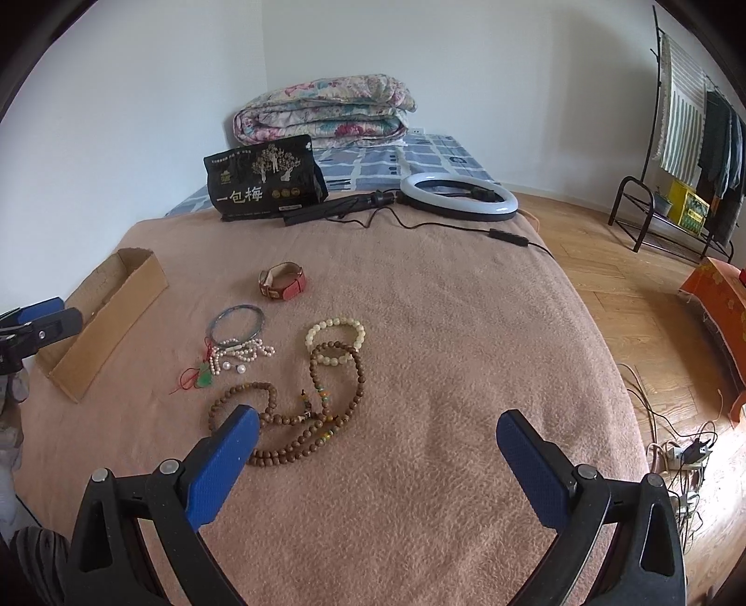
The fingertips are ninety-nine millimetres off the bed.
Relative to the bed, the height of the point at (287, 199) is thirty-nine millimetres.
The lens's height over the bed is two hundred eighteen millimetres.
